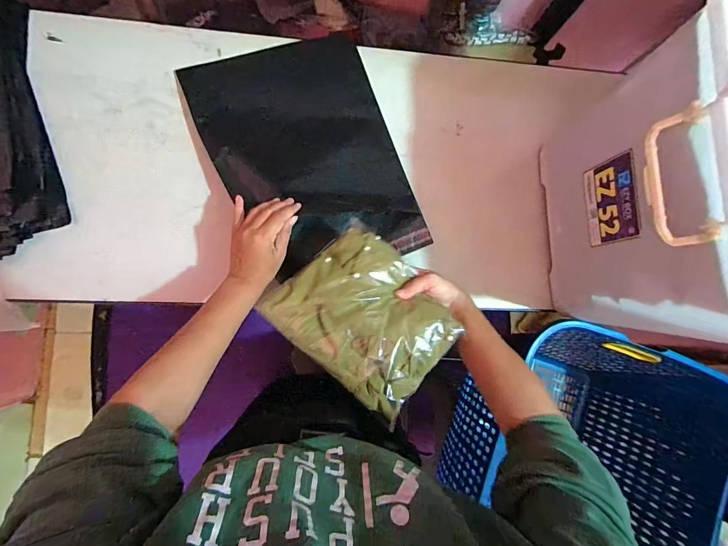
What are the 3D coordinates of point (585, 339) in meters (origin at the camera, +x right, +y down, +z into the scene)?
(0.503, 0.152, 0.814)

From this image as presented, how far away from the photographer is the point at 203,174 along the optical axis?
0.57 meters

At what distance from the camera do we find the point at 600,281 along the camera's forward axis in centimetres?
51.1

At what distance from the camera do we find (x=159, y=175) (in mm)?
557

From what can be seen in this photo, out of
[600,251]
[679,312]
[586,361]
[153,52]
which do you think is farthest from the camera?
[586,361]

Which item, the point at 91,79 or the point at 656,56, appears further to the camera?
the point at 91,79

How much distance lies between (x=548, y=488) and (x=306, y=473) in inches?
8.40

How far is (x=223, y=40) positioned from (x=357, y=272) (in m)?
0.46

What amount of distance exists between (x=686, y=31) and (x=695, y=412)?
2.059ft

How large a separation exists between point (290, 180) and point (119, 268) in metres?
0.29

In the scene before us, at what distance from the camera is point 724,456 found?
23.46 inches

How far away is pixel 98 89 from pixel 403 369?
0.62 m

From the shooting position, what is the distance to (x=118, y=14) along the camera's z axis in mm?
936

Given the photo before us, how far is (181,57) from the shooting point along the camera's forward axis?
1.895 feet

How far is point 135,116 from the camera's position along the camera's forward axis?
1.816 ft

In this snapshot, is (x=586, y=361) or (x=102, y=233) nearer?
(x=102, y=233)

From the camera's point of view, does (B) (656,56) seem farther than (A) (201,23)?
No

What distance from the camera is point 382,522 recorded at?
293mm

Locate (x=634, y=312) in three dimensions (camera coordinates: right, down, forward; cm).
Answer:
(33.9, 5.0, 44.9)

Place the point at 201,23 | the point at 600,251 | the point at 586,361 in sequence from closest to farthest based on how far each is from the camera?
the point at 600,251
the point at 586,361
the point at 201,23

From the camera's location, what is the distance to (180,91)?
56.9cm

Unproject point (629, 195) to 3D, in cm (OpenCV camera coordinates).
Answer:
(32.7, -9.6, 43.9)

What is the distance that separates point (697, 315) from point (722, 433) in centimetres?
42.1
